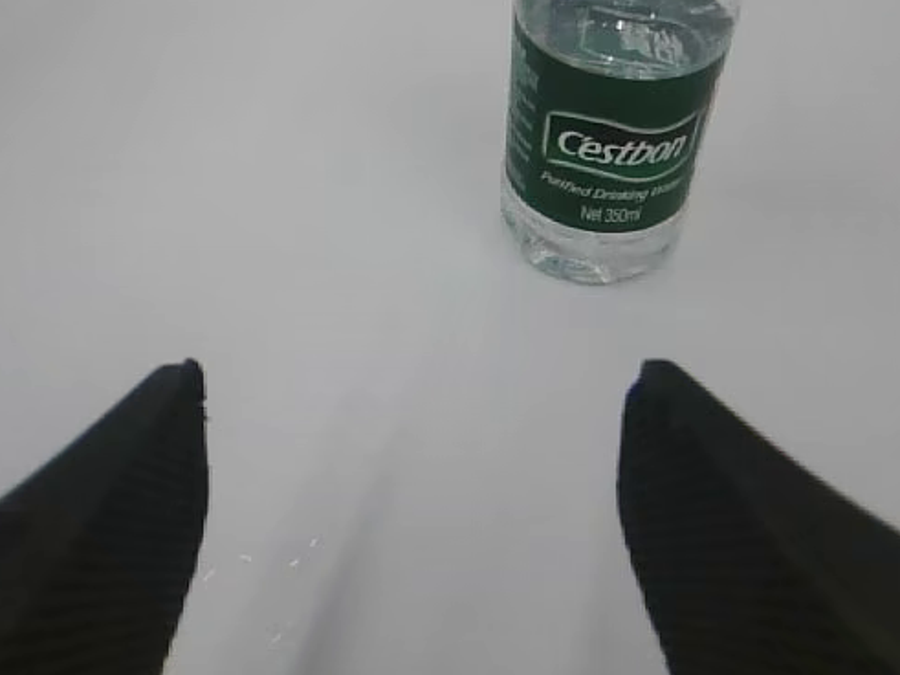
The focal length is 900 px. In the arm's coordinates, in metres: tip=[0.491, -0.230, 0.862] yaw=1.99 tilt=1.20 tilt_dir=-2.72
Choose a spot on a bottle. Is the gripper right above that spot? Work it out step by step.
Bottle: at (616, 114)
Where the gripper would land: (406, 669)
Gap right in the picture ≈ 0.055 m
Gap up in the picture ≈ 0.112 m
Picture right, in the arm's axes = (cos(yaw), sin(yaw)) = (cos(1.99), sin(1.99)) = (-0.407, 0.913)
Picture up, in the arm's axes = (-sin(yaw), cos(yaw)) = (-0.913, -0.407)
Move = gap right × picture right + gap up × picture up = 0.055 × (-0.407, 0.913) + 0.112 × (-0.913, -0.407) = (-0.125, 0.005) m
Target = tip + move = (0.491, -0.230) + (-0.125, 0.005) = (0.366, -0.225) m
Distance to move = √((-0.125)² + 0.005²) = 0.125 m
Lined up (within 0.02 m)? 0.125 ≥ 0.02, so no
